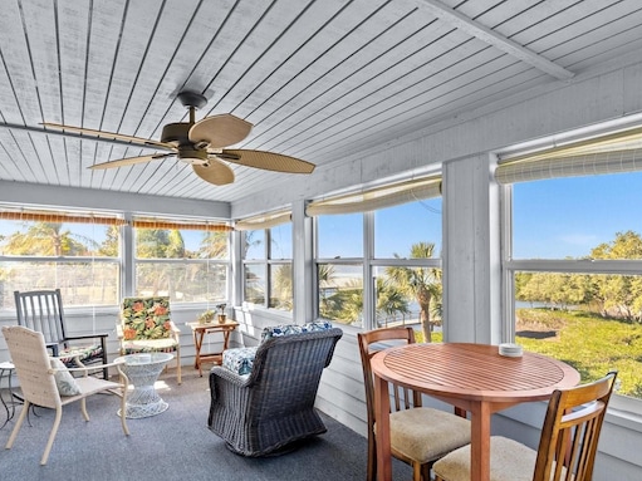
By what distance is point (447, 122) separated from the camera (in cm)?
276

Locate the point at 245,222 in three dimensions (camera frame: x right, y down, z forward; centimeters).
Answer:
(-107, -24, 596)

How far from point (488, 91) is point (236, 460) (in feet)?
9.88

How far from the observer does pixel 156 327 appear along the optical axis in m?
5.30

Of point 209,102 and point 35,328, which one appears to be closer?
point 209,102

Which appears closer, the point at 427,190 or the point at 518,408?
the point at 518,408

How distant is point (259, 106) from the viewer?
8.55ft

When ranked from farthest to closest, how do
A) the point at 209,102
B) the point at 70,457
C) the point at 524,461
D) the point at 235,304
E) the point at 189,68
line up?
the point at 235,304 > the point at 70,457 > the point at 209,102 > the point at 189,68 > the point at 524,461

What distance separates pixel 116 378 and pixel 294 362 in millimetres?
3461

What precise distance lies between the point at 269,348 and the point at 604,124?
2.33 m

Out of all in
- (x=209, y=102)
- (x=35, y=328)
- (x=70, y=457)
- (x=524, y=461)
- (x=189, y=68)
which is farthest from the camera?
(x=35, y=328)

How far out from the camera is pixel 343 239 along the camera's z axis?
4100mm

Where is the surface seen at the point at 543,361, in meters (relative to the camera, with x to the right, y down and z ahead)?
(1.07, 0.58, 1.88)

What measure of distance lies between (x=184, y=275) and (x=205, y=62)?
184 inches

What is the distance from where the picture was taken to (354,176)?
3.69 meters

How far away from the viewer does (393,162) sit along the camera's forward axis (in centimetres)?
327

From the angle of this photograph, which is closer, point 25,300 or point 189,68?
point 189,68

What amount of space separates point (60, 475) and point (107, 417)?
1.14 meters

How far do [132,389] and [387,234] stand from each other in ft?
10.7

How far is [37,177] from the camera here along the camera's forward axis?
487 cm

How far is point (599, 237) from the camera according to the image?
2036mm

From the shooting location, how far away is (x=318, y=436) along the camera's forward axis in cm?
338

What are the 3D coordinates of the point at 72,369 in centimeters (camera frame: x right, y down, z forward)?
(-195, 102, 328)
